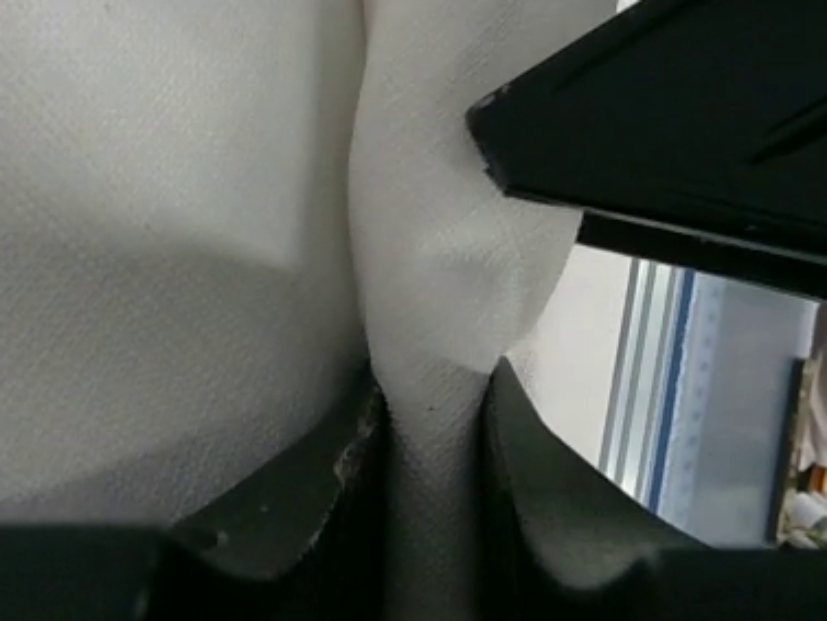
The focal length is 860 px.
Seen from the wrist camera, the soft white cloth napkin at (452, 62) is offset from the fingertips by 0.5 centimeters to the right.
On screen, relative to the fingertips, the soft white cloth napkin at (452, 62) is higher.
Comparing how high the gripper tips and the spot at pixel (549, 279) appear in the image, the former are lower.
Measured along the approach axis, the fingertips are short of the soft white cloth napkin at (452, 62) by 1.9 centimeters.
